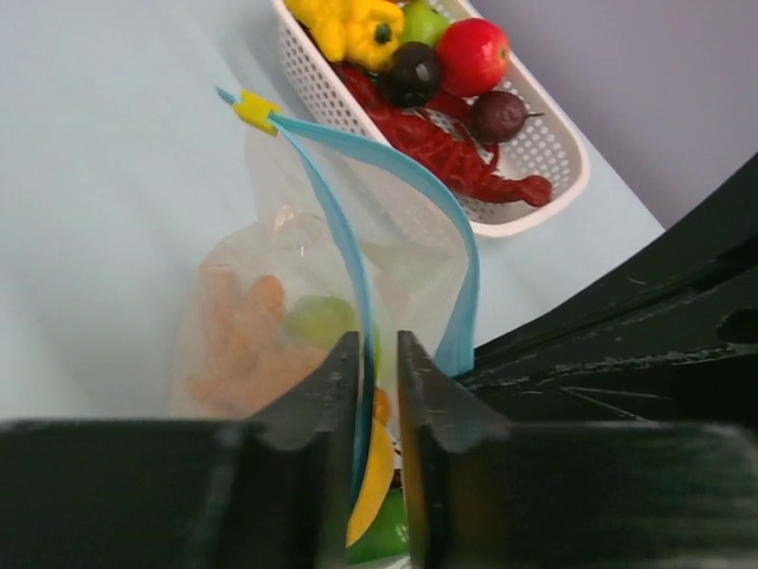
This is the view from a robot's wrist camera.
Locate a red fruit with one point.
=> column 471, row 56
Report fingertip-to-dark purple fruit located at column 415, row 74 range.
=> approx. 39.9 cm
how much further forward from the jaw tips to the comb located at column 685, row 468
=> I'd need a view that shows the comb, and this one doesn't.
